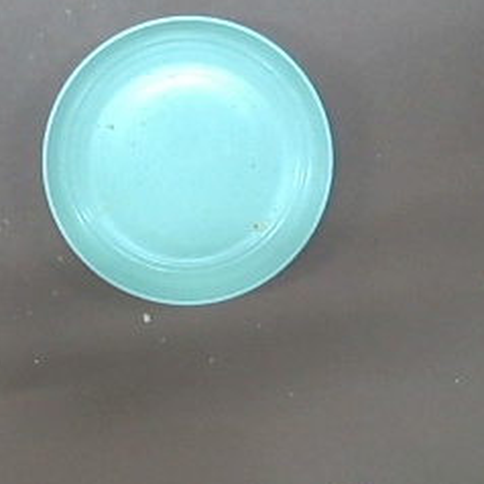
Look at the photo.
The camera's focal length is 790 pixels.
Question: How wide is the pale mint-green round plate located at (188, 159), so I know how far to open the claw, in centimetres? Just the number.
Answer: 20.0

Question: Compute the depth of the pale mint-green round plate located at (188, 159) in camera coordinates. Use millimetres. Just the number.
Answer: 558

